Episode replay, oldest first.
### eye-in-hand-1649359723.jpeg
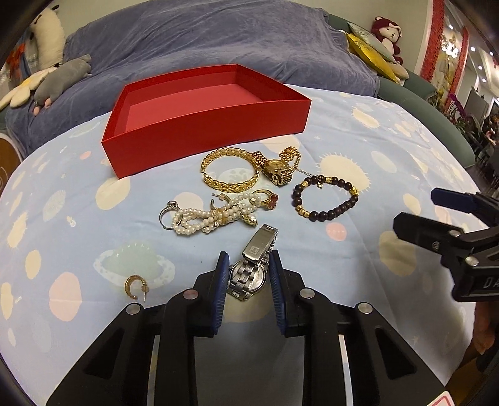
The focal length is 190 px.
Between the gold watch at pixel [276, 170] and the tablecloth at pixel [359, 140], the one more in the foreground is the gold watch.
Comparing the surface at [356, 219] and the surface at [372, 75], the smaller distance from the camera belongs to the surface at [356, 219].
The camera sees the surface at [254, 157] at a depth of 19 cm.
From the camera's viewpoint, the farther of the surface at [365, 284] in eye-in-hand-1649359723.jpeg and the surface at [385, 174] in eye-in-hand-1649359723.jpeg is the surface at [385, 174] in eye-in-hand-1649359723.jpeg.
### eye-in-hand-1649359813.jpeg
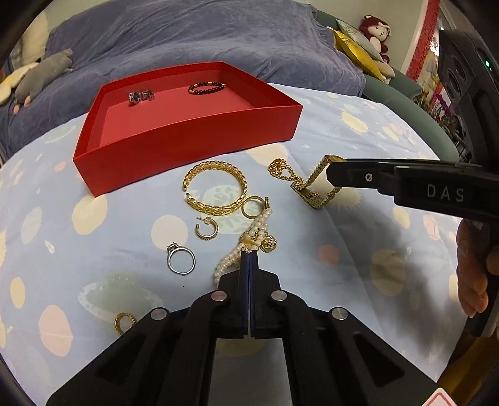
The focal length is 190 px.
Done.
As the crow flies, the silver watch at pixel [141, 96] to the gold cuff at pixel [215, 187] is 26 cm.
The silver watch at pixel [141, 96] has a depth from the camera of 26 cm.
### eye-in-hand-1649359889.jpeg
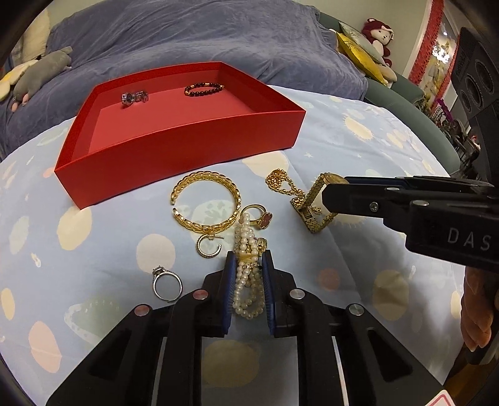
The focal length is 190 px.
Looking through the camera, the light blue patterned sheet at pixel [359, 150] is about 25 cm away.
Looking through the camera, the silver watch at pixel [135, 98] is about 24 cm away.
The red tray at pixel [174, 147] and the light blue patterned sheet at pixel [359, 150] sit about 26 cm from each other.
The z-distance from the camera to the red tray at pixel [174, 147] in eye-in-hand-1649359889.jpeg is 14 cm.
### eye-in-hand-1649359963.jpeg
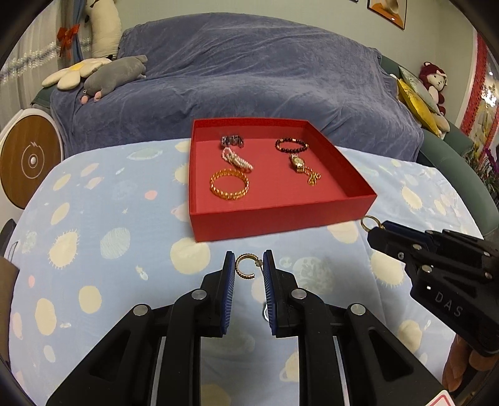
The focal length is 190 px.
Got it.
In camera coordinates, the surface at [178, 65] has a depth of 88 cm.
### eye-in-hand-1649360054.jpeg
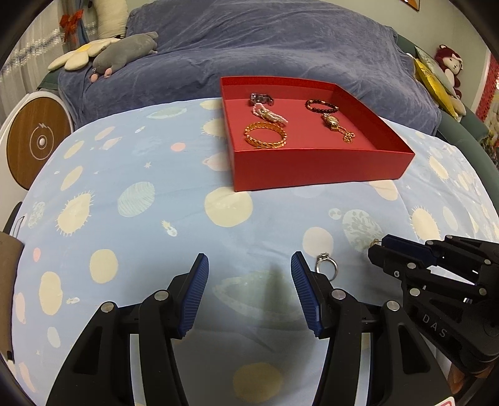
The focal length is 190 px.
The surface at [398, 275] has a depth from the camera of 10 cm.
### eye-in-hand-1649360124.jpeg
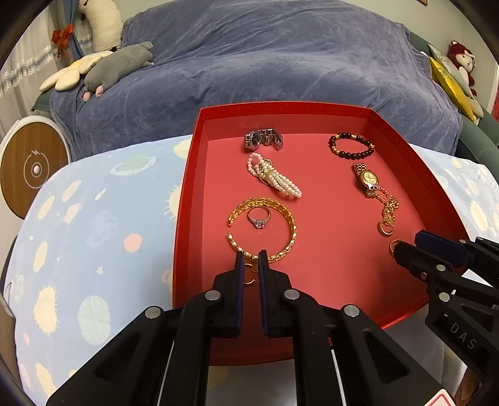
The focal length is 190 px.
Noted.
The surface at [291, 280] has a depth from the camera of 13 cm.
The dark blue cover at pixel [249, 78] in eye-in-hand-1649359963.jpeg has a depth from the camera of 82 cm.
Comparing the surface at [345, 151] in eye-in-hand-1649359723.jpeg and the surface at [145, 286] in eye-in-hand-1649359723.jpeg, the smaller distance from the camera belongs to the surface at [145, 286] in eye-in-hand-1649359723.jpeg.
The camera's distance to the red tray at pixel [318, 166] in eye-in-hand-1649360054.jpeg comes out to 18 cm.
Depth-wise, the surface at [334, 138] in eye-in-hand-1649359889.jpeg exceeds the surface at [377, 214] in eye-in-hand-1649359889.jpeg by 17 cm.
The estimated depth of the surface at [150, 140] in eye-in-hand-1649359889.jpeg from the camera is 12 cm.
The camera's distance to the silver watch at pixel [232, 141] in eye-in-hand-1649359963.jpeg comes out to 36 cm.
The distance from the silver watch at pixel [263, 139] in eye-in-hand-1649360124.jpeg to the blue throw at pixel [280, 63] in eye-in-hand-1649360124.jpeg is 57 cm.
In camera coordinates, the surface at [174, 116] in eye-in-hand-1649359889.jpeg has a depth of 23 cm.
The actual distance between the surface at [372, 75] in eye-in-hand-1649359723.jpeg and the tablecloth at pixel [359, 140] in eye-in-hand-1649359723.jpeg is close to 120 cm.
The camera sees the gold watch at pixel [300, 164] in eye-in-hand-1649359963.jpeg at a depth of 31 cm.
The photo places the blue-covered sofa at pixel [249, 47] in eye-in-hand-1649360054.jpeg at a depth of 74 cm.
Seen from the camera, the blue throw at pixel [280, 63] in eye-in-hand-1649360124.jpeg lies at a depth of 55 cm.
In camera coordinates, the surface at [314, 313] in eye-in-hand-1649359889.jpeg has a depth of 6 cm.
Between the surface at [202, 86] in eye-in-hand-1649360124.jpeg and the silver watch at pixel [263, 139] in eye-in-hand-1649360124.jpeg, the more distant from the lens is the surface at [202, 86] in eye-in-hand-1649360124.jpeg.
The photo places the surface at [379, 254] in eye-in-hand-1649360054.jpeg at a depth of 13 cm.
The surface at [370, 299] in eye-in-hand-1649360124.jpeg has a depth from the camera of 12 cm.
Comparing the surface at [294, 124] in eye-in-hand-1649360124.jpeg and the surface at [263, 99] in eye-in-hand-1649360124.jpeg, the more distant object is the surface at [263, 99] in eye-in-hand-1649360124.jpeg.
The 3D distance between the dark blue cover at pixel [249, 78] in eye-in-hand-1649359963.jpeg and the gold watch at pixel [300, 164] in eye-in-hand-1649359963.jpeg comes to 78 cm.
